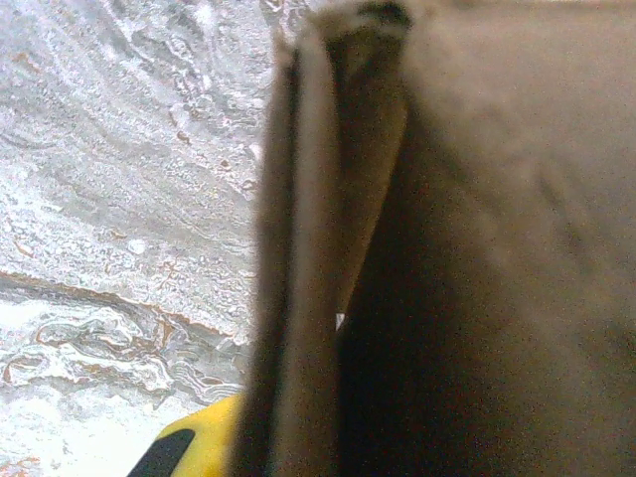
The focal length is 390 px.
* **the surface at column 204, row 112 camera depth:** 0.283 m
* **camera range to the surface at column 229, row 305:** 0.298 m
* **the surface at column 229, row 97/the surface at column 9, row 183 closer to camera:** The surface at column 9, row 183
